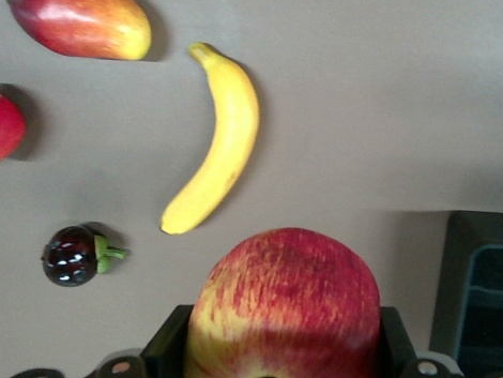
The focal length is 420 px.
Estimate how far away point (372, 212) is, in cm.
42.8
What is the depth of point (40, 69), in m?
0.41
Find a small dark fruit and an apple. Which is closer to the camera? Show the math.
Small dark fruit: at (71, 256), depth: about 41.2 cm
Apple: at (284, 331), depth: about 12.2 cm
Comparison: 12.2 < 41.2
Closer to the camera: apple
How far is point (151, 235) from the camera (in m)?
0.45
